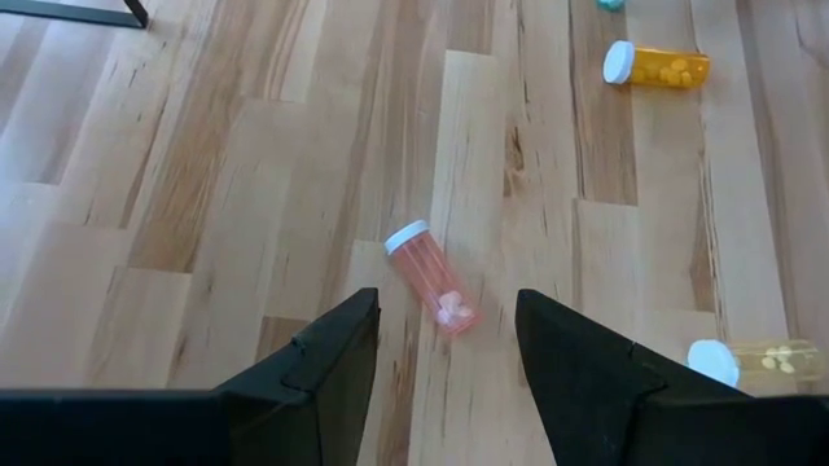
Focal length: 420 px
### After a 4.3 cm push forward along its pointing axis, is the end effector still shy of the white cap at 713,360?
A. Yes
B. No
A

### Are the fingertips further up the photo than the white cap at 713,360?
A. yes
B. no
A

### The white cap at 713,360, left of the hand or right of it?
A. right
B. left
A

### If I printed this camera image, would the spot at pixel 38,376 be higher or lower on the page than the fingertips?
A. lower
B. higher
A

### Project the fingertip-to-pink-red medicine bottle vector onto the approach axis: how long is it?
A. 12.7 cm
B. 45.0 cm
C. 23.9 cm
A

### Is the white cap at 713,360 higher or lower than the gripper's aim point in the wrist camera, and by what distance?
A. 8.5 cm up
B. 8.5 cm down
B

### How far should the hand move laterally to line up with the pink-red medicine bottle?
1.0 cm to the left

